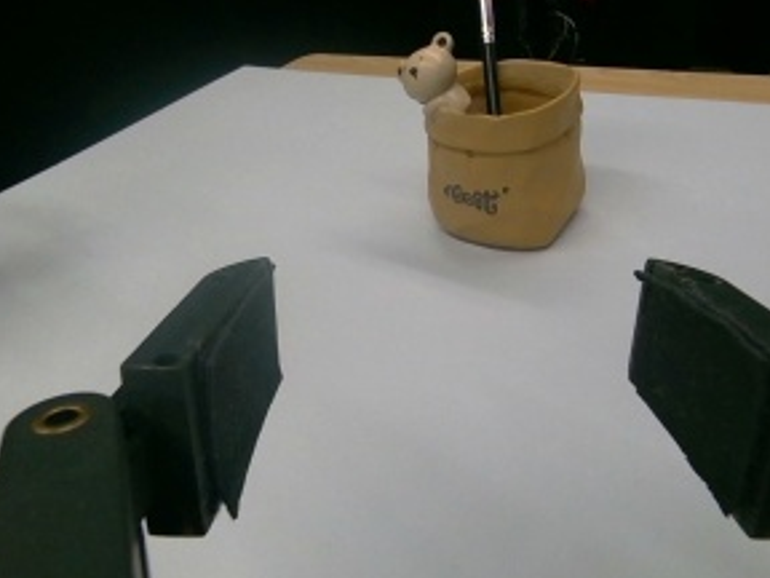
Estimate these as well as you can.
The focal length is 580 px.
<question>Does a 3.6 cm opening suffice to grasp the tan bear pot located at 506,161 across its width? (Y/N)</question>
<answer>N</answer>
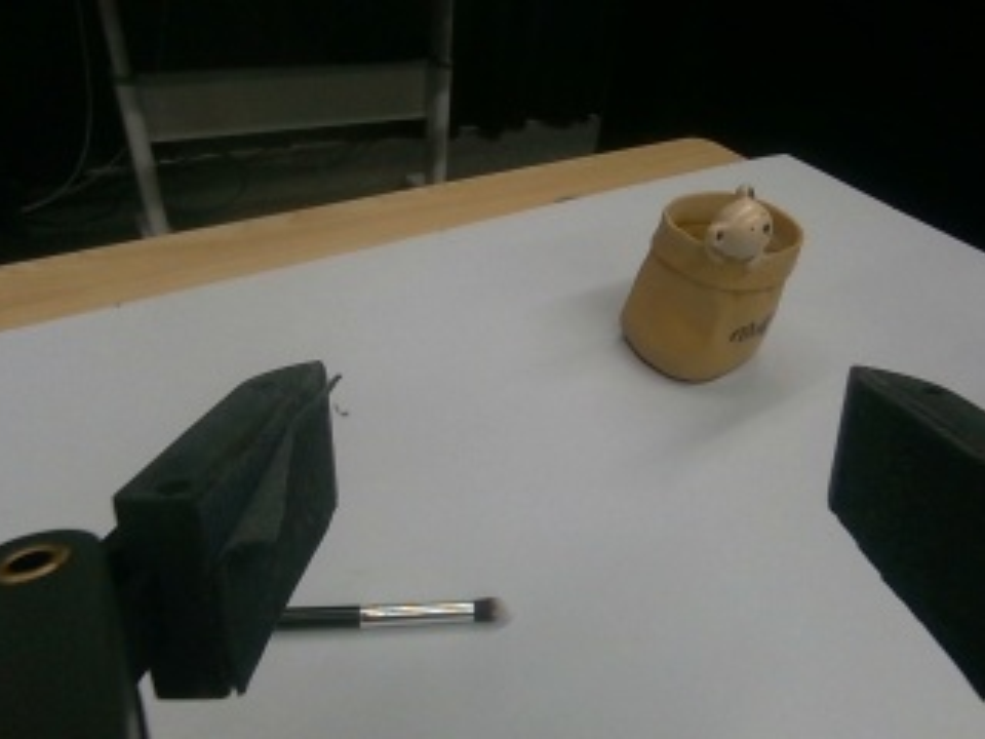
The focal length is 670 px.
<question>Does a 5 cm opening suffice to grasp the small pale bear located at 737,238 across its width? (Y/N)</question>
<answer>Y</answer>
